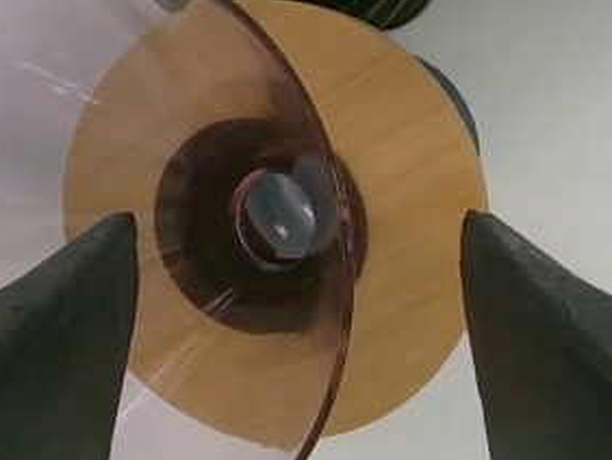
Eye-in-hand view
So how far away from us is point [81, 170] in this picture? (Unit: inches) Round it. 9
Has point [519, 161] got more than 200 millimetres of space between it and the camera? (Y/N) Y.
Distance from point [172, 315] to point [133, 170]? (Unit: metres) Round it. 0.04
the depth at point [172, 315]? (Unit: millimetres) 242
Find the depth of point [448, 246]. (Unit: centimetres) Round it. 21
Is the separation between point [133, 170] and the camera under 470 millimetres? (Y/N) Y.
